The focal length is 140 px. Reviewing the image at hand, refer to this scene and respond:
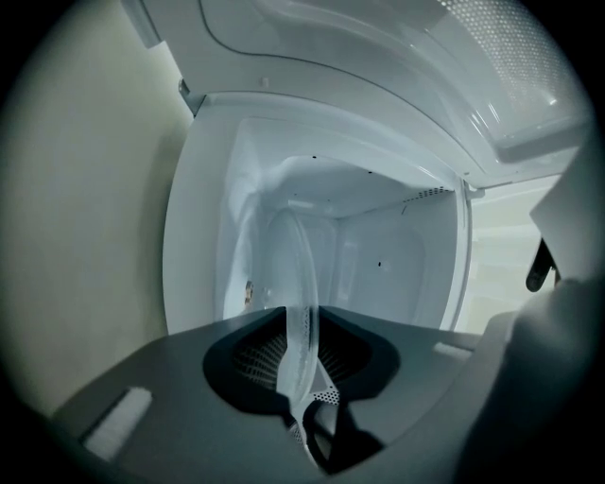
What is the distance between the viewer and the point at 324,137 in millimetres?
70

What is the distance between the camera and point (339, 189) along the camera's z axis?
7.38 inches

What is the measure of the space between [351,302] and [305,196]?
22.4 cm

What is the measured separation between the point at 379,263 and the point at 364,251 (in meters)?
0.042

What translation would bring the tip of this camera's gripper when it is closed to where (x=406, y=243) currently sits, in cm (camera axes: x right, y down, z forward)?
(11.6, -4.9, 3.6)

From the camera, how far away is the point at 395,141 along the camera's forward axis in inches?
2.56

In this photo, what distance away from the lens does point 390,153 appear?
0.073 meters

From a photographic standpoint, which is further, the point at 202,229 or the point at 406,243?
the point at 406,243

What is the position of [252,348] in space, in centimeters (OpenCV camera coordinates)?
(-2.4, 5.6, 6.1)

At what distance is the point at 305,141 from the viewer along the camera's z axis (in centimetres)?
7.4

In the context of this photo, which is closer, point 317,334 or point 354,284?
point 317,334

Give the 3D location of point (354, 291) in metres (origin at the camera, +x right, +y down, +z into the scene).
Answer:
(0.106, 0.103, 0.265)

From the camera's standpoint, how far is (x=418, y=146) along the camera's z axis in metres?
0.063

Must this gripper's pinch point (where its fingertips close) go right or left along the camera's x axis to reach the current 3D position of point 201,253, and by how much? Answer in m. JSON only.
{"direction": "left", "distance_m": 0.053}

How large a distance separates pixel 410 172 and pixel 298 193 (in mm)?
164

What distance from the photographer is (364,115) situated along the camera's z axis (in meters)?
0.055

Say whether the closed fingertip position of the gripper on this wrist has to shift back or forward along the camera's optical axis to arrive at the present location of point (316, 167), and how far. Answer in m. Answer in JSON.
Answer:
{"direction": "forward", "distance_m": 0.032}

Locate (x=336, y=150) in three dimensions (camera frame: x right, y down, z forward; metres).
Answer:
(0.022, -0.056, 0.079)

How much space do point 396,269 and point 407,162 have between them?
13.7 cm

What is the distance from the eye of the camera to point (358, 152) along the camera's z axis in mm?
78

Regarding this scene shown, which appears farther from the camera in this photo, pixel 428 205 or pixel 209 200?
pixel 428 205

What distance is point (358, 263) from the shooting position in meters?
0.259

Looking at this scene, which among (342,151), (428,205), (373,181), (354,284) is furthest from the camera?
(354,284)

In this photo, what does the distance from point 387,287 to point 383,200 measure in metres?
0.121

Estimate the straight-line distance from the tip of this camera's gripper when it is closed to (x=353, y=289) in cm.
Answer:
19.1

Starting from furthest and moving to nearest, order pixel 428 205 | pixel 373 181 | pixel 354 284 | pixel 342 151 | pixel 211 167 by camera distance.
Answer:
pixel 354 284, pixel 373 181, pixel 428 205, pixel 342 151, pixel 211 167

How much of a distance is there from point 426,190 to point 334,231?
219 millimetres
